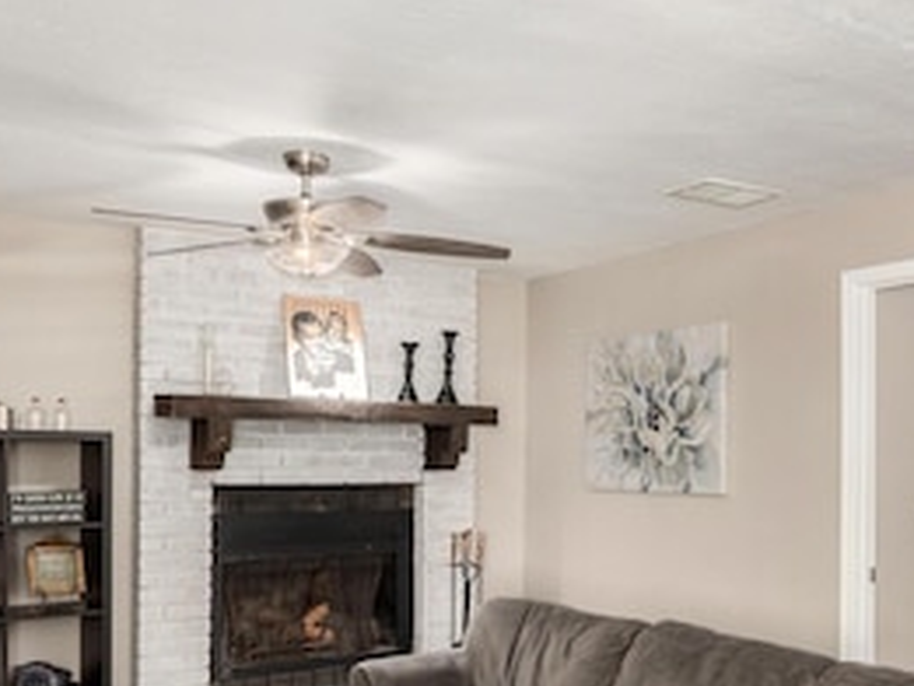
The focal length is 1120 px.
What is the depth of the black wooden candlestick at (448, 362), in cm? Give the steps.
Endpoints: (447, 329), (447, 405)
Physical size ~ 37.4 cm
Size in the image = 405 - 329 = 76 px
Distance = focal length * physical size / size in the image = 1120 * 37.4 / 76 = 551.2 cm
